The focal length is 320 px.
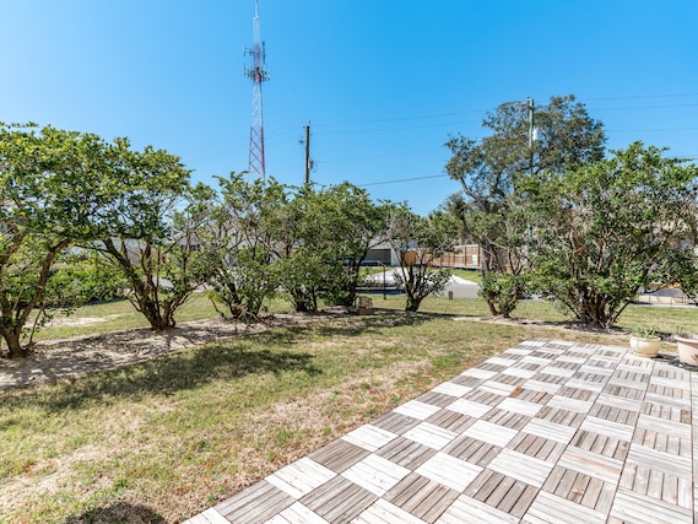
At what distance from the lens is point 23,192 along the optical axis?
4.99m

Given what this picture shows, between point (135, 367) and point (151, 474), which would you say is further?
point (135, 367)

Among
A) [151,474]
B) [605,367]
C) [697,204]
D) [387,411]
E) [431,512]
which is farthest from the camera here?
[697,204]

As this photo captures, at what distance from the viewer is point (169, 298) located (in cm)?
752

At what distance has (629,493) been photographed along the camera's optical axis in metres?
2.24

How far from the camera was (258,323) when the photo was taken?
8.74m

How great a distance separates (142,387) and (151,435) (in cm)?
156

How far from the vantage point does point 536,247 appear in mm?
8487

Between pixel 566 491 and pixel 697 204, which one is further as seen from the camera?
pixel 697 204

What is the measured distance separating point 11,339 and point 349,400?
20.3 feet

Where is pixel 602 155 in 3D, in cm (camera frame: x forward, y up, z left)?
(1699, 581, -1386)

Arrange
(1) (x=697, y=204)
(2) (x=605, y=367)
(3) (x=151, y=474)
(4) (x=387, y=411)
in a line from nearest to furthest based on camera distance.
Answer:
(3) (x=151, y=474), (4) (x=387, y=411), (2) (x=605, y=367), (1) (x=697, y=204)

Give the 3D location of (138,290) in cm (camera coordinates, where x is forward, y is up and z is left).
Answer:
(731, -64, 475)

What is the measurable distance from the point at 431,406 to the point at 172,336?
612 cm

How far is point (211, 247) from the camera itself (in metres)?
7.72

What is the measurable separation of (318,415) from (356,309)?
746 cm

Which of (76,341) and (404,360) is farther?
(76,341)

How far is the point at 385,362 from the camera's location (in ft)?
17.8

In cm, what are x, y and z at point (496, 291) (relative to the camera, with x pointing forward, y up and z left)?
(920, -86, -432)

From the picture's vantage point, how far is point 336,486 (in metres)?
2.38

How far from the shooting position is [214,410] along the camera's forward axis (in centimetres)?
369

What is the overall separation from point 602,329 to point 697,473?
21.2 feet

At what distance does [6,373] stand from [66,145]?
3.68 metres
